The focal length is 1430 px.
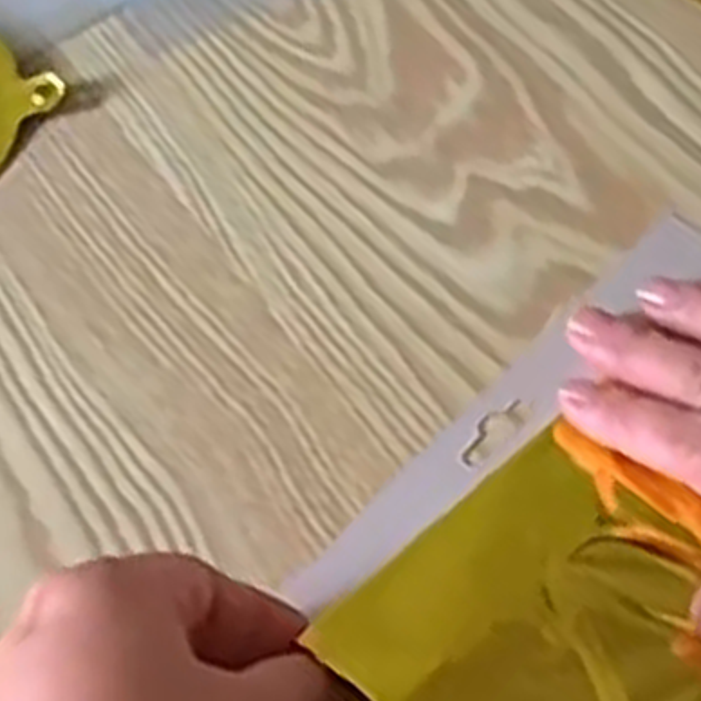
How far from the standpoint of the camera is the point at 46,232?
0.475 metres

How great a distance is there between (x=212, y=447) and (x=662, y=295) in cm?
13.8

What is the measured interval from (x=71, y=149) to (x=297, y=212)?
8.5cm

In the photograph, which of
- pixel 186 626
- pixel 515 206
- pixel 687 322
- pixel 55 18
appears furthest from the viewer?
pixel 55 18

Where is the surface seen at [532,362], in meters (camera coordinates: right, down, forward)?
(0.053, 0.004, 0.420)

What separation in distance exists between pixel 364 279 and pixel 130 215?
84mm

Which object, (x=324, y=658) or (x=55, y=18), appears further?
(x=55, y=18)

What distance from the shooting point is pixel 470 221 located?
0.455m

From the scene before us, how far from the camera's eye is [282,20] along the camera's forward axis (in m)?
0.526

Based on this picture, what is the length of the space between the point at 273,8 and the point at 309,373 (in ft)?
0.556

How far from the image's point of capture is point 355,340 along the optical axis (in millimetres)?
433

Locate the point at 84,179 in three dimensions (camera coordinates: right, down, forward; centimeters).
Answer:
(-8.9, -5.7, 48.8)

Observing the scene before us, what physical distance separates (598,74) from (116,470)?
0.697ft

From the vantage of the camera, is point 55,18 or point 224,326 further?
point 55,18

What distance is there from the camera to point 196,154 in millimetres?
489

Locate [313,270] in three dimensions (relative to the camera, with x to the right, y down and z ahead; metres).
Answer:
(-0.011, -0.025, 0.453)

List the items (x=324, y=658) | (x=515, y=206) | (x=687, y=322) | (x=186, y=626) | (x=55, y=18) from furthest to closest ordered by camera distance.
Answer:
(x=55, y=18) → (x=515, y=206) → (x=687, y=322) → (x=324, y=658) → (x=186, y=626)

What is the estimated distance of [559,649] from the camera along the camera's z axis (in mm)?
348

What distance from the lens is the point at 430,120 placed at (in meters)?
0.486

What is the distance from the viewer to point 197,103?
1.653ft

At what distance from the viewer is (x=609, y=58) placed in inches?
19.50

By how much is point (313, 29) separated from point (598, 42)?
0.104 meters

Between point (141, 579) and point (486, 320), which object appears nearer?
point (141, 579)
